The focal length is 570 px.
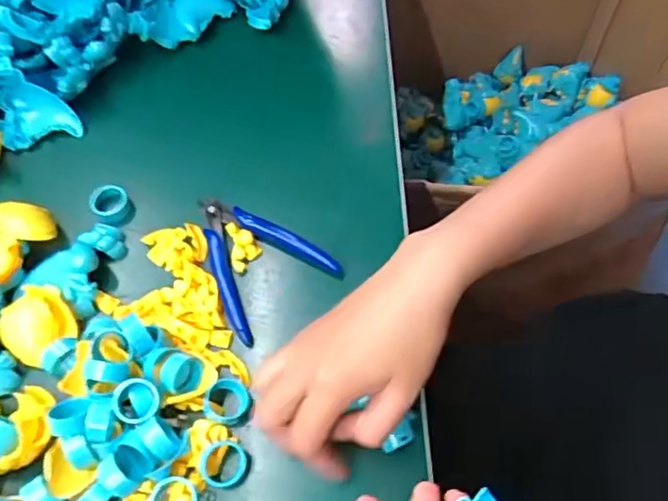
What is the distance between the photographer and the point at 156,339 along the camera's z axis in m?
0.376

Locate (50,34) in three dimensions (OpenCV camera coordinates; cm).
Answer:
(-21.7, -16.7, 46.4)

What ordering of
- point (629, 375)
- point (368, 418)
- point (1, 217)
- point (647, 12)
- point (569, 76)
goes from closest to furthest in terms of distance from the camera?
point (368, 418) → point (629, 375) → point (1, 217) → point (647, 12) → point (569, 76)

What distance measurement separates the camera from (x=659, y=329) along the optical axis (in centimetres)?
36.4

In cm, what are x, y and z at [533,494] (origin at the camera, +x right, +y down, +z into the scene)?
(13.2, 16.2, 37.0)

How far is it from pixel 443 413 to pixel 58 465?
0.235 metres

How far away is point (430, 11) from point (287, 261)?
2.332 feet

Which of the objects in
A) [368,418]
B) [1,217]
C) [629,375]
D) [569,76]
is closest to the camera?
[368,418]

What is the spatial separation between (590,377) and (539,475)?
7.3cm

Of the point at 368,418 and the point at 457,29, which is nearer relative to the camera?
the point at 368,418

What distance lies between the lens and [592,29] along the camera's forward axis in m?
1.022

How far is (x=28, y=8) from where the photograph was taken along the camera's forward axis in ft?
1.611

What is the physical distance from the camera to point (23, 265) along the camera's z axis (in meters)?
0.414

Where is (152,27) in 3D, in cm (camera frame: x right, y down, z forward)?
(-14.7, -18.1, 48.2)

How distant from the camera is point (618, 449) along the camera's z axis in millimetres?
365

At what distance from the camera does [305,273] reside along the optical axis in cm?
40.8

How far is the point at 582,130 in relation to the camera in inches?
15.27

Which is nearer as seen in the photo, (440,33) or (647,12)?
(647,12)

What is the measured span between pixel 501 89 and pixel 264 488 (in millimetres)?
899

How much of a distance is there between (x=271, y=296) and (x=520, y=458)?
0.201m

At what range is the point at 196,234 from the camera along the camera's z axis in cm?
42.1

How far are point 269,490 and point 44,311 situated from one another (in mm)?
182
